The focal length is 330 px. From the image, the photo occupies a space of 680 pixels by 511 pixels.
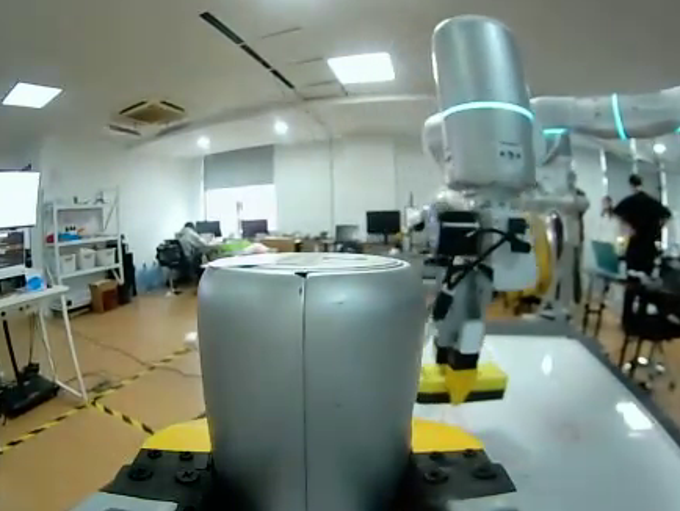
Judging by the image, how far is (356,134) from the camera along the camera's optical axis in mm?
4899

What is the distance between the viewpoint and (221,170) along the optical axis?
17.811 ft

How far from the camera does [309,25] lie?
2190 mm

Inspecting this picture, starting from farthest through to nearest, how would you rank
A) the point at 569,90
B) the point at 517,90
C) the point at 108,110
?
1. the point at 108,110
2. the point at 569,90
3. the point at 517,90

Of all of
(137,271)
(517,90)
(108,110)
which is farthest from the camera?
(137,271)

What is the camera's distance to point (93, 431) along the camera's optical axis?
1.20m

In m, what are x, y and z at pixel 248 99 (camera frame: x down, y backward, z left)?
(-1.967, -3.711, 1.106)

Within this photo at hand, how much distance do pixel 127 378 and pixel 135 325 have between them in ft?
4.57

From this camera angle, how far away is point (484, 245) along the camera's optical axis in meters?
0.28

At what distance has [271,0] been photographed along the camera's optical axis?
5.896ft

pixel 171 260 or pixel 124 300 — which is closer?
pixel 124 300

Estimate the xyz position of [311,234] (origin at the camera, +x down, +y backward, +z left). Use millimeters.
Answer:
(-331, -5170, 450)

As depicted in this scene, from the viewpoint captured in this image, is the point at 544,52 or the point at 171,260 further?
the point at 171,260

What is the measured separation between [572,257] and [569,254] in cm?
3.6

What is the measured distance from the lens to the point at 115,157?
4.10 metres

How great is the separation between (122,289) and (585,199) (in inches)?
209.09

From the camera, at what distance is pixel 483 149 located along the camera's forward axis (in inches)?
10.67

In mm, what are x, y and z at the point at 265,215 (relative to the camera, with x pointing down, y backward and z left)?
(-660, -5297, 1204)

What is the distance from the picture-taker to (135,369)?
2.04 m

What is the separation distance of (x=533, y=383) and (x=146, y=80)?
3.75 metres

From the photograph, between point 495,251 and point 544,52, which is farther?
point 544,52

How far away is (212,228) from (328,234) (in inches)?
80.72

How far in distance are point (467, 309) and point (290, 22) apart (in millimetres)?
2673
